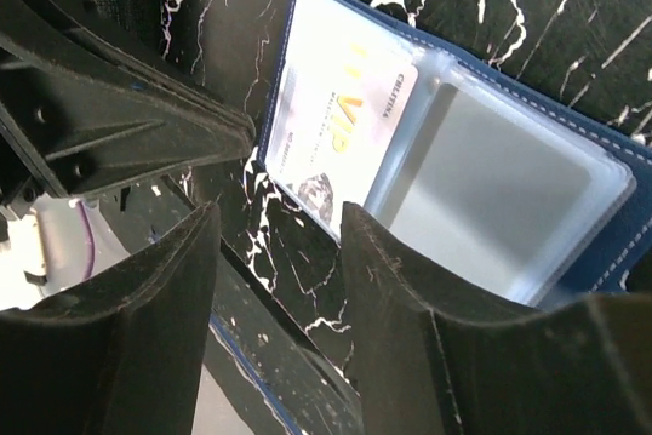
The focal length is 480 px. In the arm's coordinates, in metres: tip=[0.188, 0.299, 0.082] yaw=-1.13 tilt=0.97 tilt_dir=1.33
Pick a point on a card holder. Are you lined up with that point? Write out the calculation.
Card holder: at (521, 194)
Going straight down, the gripper lands at: (387, 173)
Offset right in the picture ≈ 0.050 m
Offset up in the picture ≈ 0.006 m (measured parallel to the ground, though from here the point appears below the landing spot)
Picture right, in the arm's axes = (cos(yaw), sin(yaw)) = (cos(-1.13), sin(-1.13)) = (0.427, -0.904)
Picture up, in the arm's axes = (-sin(yaw), cos(yaw)) = (0.904, 0.427)
Move = offset right * picture right + offset up * picture up = 0.050 * (0.427, -0.904) + 0.006 * (0.904, 0.427) = (0.027, -0.043) m
Target = tip + move = (0.188, 0.299) + (0.027, -0.043) = (0.215, 0.256) m
Length of the move = sqrt(0.027^2 + (-0.043)^2) = 0.051 m
Lined up (within 0.02 m)? 0.051 >= 0.02, so no
